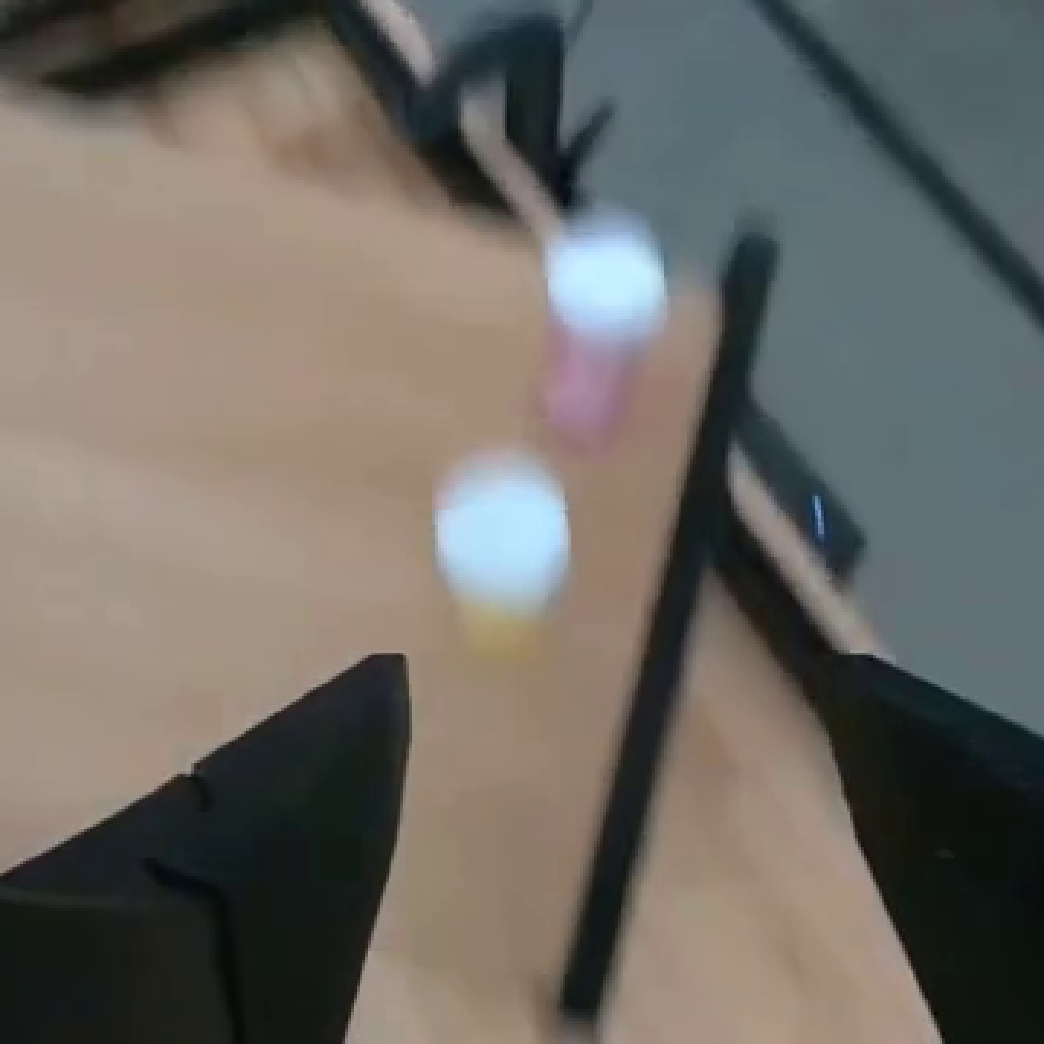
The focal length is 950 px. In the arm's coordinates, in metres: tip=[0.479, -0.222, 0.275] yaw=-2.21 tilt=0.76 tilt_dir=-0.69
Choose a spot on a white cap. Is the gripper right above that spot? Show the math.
White cap: at (506, 540)
Spot straight below the gripper: (560, 810)
Error right in the picture ≈ -0.015 m
Error up in the picture ≈ 0.041 m
Picture right, in the arm's axes = (cos(yaw), sin(yaw)) = (cos(-2.21), sin(-2.21)) = (-0.597, -0.803)
Picture up, in the arm's axes = (-sin(yaw), cos(yaw)) = (0.803, -0.597)
Move = error right × picture right + error up × picture up = -0.015 × (-0.597, -0.803) + 0.041 × (0.803, -0.597) = (0.042, -0.012) m
New position = tip + move = (0.479, -0.222) + (0.042, -0.012) = (0.521, -0.234) m
Length of the move = √(0.042² + (-0.012)²) = 0.044 m
Lined up (within 0.02 m)? 0.044 ≥ 0.02, so no
